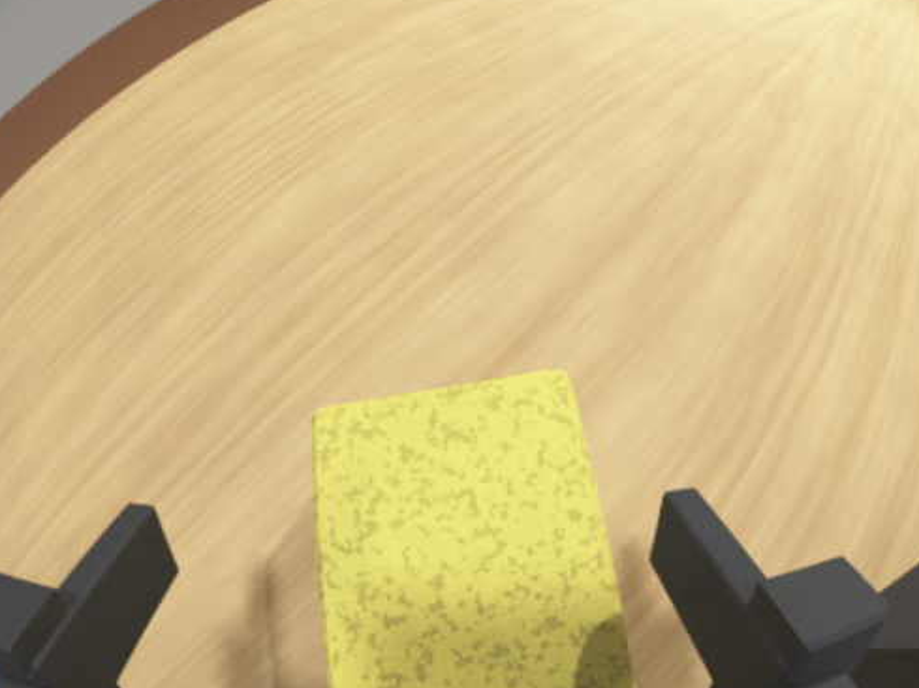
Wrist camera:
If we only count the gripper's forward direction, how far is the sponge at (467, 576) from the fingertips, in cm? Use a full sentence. The forward distance from the fingertips along the gripper's axis to the sponge at (467, 576) is 0.8 cm.
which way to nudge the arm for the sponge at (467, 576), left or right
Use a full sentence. In this image, the sponge at (467, 576) sits on the gripper's right.
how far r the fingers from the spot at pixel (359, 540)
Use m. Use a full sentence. The spot at pixel (359, 540) lies roughly 0.025 m from the fingertips.
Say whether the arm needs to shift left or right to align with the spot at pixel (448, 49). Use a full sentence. The spot at pixel (448, 49) lies to the gripper's right.
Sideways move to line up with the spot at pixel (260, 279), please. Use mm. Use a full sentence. The lateral shift required before the jaws line up with the spot at pixel (260, 279) is 69 mm left.
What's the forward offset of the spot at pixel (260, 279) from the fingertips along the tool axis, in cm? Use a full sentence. In the pointing direction, the distance still to close between the jaws and the spot at pixel (260, 279) is 12.6 cm.
